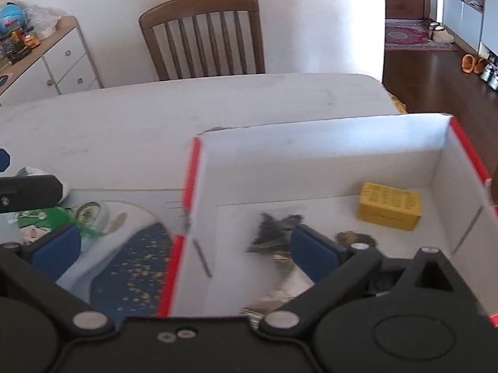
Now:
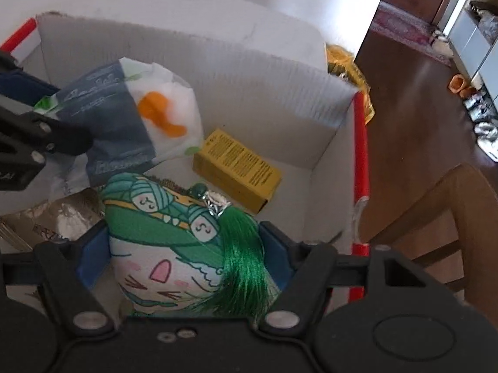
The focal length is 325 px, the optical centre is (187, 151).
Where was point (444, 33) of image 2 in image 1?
[438, 22]
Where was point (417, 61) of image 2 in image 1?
[427, 59]
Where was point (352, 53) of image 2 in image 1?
[379, 79]
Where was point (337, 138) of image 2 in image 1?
[446, 154]
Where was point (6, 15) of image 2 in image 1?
[104, 142]
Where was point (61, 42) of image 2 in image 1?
[227, 152]
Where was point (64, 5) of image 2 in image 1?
[158, 120]
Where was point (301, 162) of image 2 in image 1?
[421, 183]
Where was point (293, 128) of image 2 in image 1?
[413, 160]
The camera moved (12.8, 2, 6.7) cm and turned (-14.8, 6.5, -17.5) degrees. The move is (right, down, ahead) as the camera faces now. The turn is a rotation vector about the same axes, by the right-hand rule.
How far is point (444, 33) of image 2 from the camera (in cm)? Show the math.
Same point in image 1: (438, 22)
Lens distortion: too large to triangulate
Estimated depth: about 201.8 cm
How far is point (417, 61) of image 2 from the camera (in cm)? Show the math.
Same point in image 1: (427, 59)
Lens distortion: too large to triangulate
Estimated depth: about 185.9 cm
